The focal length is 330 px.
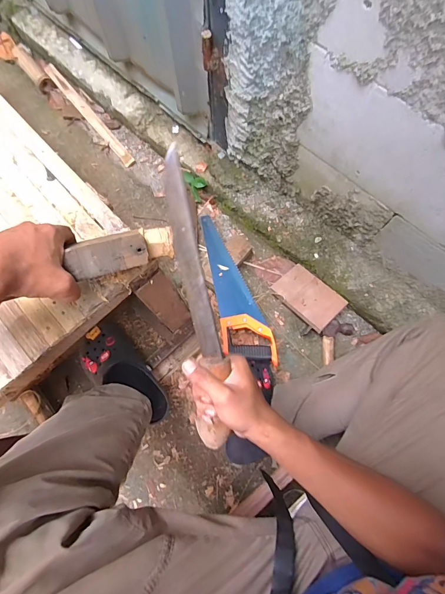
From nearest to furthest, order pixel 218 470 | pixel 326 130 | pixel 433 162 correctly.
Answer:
pixel 433 162 < pixel 326 130 < pixel 218 470

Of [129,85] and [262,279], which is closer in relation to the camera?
[262,279]

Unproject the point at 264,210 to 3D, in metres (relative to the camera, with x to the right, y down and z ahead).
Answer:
(0.113, -0.231, 0.892)

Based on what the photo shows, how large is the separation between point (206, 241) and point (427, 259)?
0.512 meters

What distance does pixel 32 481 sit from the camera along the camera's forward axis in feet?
0.989

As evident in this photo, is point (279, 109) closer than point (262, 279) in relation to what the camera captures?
Yes

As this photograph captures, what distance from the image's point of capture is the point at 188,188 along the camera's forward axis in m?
0.955

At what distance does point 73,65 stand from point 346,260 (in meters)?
1.015

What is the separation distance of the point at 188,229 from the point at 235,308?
0.478 metres

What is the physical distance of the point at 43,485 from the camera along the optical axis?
30.0 centimetres

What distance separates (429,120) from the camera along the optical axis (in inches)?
18.75

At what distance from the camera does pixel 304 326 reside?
844 mm

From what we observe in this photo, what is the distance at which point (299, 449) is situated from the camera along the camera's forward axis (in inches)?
14.94

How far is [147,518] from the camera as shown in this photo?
1.171 feet

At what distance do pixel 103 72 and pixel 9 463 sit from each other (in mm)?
1098

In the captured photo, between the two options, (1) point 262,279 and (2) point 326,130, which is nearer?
(2) point 326,130

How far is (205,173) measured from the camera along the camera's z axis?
92.2cm

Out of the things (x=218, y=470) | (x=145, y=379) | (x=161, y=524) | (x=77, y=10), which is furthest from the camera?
(x=77, y=10)

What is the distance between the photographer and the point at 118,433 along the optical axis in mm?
463

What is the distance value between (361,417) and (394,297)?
1.174 ft

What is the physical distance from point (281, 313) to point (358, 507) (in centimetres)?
53.3

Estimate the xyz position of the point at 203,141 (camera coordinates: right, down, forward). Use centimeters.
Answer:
(-5.1, -43.0, 92.1)

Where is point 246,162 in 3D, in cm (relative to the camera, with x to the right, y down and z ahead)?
(6.2, -34.2, 85.3)
